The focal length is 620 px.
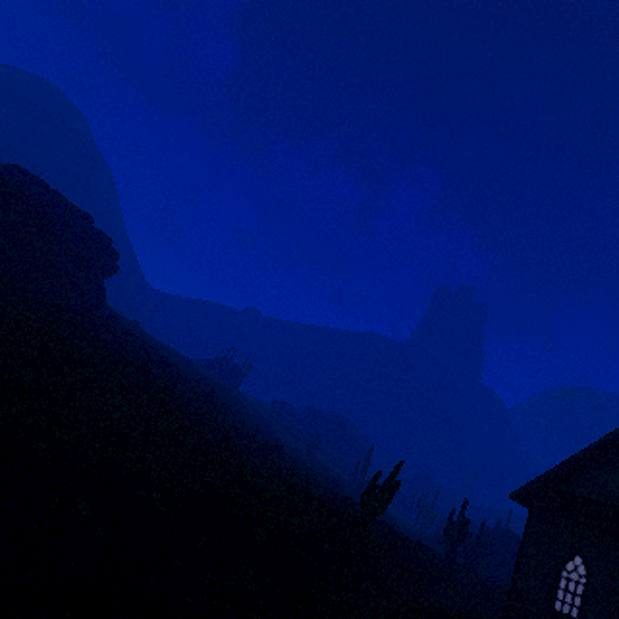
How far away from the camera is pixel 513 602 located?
20360mm

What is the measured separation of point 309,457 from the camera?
6270 centimetres

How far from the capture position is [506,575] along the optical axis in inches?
1828

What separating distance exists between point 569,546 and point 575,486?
1973 millimetres

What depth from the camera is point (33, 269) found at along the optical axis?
117ft

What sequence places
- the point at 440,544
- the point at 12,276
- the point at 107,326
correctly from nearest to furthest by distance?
the point at 12,276
the point at 107,326
the point at 440,544

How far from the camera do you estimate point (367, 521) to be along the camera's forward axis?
20269 millimetres

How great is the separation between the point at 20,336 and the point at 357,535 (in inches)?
501

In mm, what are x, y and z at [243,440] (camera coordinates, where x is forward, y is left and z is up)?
(32416, 3037, -6563)

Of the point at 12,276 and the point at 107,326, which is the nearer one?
the point at 12,276

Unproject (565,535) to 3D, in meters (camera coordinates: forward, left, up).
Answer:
(20.15, -8.76, -7.64)

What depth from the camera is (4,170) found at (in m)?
44.7

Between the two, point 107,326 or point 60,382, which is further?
point 107,326

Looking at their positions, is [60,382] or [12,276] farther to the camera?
[12,276]

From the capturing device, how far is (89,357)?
23973 millimetres

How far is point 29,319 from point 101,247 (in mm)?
21914

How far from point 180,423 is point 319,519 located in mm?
7933

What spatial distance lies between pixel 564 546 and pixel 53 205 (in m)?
37.0

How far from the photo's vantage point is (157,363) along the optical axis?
135ft

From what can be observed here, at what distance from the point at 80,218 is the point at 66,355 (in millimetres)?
24292

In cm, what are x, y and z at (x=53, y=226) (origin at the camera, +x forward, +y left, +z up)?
(4034, 1519, 516)

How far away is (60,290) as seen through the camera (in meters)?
36.7

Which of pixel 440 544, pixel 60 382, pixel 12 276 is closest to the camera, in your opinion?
pixel 60 382
